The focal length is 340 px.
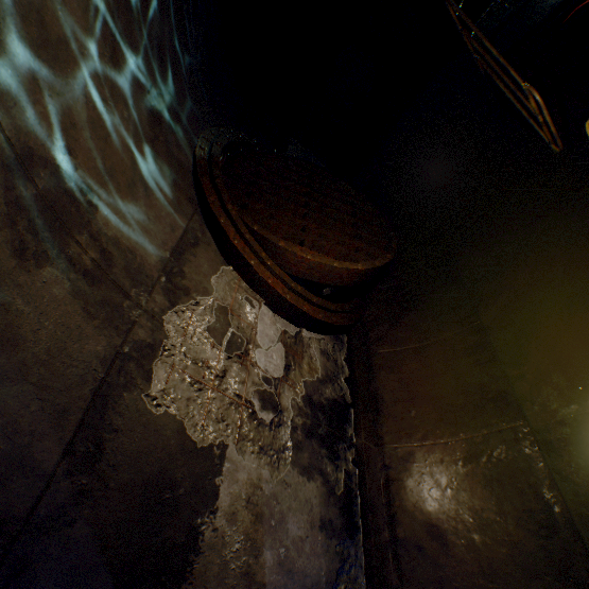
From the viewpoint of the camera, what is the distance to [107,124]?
2398 millimetres

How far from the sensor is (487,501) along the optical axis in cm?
283

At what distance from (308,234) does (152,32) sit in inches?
90.5

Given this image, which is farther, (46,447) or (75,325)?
(75,325)

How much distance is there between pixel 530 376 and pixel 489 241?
210 centimetres

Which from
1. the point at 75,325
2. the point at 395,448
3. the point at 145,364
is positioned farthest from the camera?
the point at 395,448

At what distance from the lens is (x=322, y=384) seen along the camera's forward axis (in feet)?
11.8

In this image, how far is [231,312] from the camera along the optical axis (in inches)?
122

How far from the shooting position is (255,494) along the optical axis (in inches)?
91.4

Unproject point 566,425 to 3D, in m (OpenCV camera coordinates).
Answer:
(2.35, 1.14, 2.91)

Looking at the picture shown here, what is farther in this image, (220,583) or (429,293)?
(429,293)

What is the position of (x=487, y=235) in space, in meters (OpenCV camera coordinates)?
(2.70, -0.82, 4.83)

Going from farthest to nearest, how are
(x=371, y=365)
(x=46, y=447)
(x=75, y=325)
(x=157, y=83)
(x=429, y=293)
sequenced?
(x=429, y=293)
(x=371, y=365)
(x=157, y=83)
(x=75, y=325)
(x=46, y=447)

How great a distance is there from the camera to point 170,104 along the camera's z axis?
11.1ft

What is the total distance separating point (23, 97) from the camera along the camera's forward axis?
1.71 meters

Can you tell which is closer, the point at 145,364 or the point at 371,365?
the point at 145,364

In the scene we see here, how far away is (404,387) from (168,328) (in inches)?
110

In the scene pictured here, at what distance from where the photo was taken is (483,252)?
4.71 metres

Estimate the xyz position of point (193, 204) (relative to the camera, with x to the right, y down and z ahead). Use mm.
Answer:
(-994, -879, 3378)

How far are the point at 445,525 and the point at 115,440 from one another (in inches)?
110

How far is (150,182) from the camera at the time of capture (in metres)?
2.82

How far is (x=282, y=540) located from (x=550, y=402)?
266 centimetres

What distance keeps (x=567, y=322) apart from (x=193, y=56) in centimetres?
498
